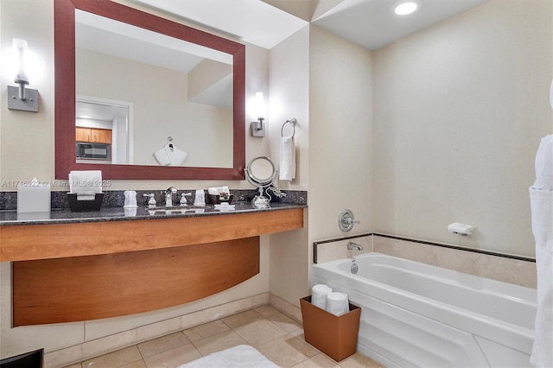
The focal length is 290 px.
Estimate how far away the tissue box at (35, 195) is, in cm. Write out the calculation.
Endpoints: (17, 197), (50, 197)
True size: about 18.5 cm
Size in pixels = 50 - 17 = 33 px
Depth = focal length * true size / size in pixels = 290 * 18.5 / 33 = 162.6 cm
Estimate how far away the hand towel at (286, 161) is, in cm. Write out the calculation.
Endpoints: (287, 136), (287, 181)
True size: about 35.7 cm
Size in pixels = 181 - 136 = 45 px
Depth = focal length * true size / size in pixels = 290 * 35.7 / 45 = 230.1 cm
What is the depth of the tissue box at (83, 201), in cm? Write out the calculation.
Endpoints: (68, 202), (102, 202)
True size: about 19.2 cm
Size in pixels = 102 - 68 = 34 px
Depth = focal length * true size / size in pixels = 290 * 19.2 / 34 = 163.8 cm
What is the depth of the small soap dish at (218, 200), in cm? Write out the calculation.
Endpoints: (207, 199), (233, 199)
True size: about 20.3 cm
Size in pixels = 233 - 207 = 26 px
Depth = focal length * true size / size in pixels = 290 * 20.3 / 26 = 226.4 cm
